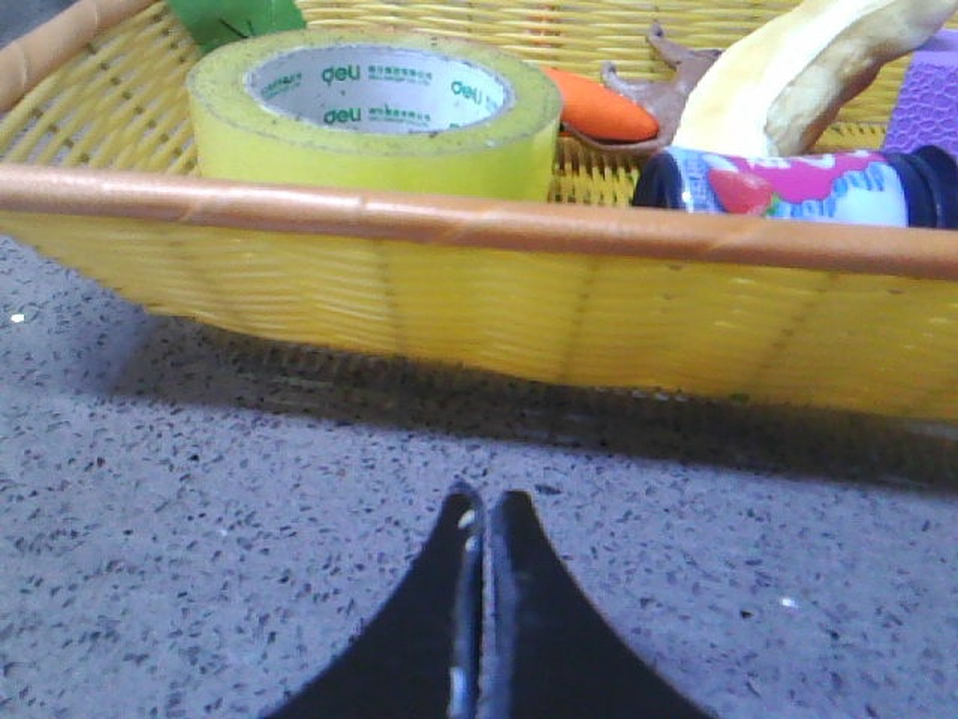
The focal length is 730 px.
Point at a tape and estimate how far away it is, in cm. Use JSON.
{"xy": [374, 111], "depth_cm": 26.8}
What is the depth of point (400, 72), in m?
0.260
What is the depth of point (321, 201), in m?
0.136
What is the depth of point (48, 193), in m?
0.140
